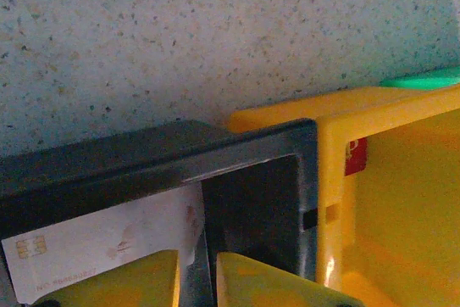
Is the whitish card at column 99, row 247 inside a full-height crop that spans from the image's right edge to the gripper?

No

Would panning the wrist camera slightly right bring the whitish card at column 99, row 247 nearer the image centre?

No

